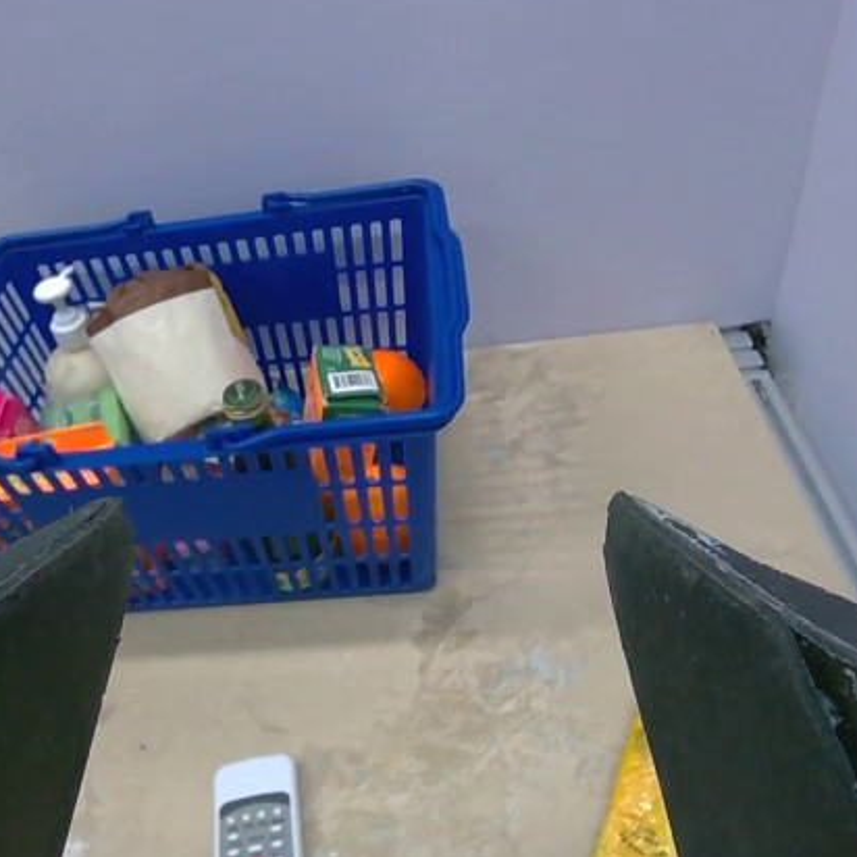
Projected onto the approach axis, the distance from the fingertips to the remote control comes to 25mm.
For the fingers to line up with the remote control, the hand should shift 64mm left.
